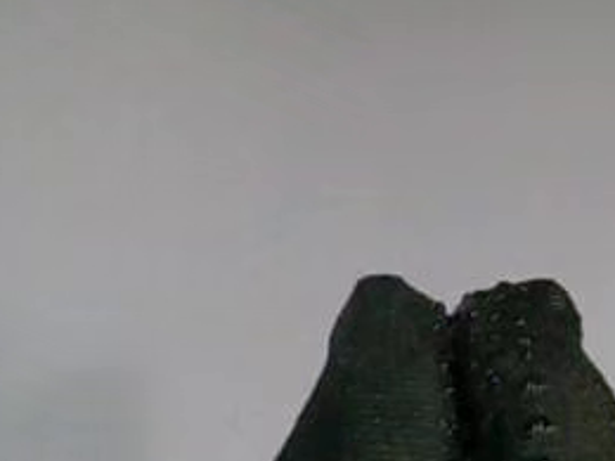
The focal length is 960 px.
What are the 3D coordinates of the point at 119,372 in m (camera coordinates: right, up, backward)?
(-0.049, -0.037, -0.253)

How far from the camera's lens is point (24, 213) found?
320 mm

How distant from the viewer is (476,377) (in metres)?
0.080

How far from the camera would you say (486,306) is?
0.298ft

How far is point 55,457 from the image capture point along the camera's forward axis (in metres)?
0.228

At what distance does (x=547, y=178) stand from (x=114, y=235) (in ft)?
0.514

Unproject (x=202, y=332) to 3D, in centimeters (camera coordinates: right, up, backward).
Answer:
(-2.9, -2.8, -26.8)

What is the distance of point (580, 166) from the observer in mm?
359

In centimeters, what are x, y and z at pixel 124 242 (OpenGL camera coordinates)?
(-5.7, -0.4, -30.6)

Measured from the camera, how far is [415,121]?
389 millimetres

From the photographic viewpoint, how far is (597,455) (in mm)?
68

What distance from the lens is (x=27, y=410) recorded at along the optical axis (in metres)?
0.241

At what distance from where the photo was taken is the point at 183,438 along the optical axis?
0.234 meters
